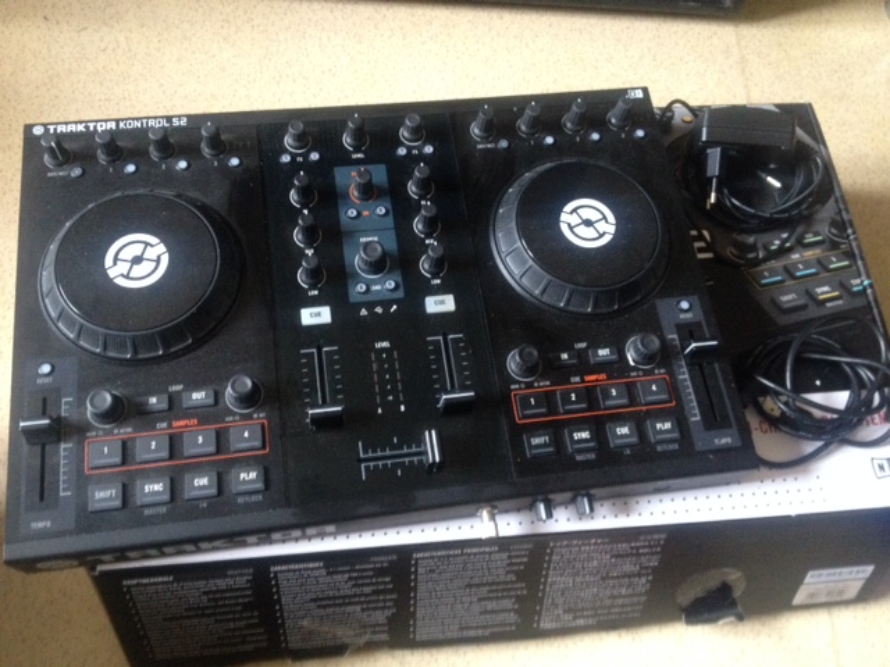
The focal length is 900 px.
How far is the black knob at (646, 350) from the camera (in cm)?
57.4
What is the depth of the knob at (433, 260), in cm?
59.4
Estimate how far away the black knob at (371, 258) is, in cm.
59.2
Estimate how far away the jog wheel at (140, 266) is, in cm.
56.2
